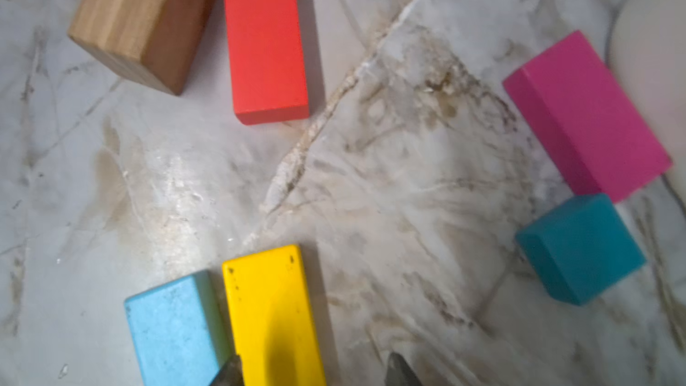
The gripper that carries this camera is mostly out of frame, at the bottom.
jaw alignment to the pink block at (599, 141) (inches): right 4, up 2
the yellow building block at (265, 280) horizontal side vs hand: left
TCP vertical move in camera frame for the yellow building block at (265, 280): up
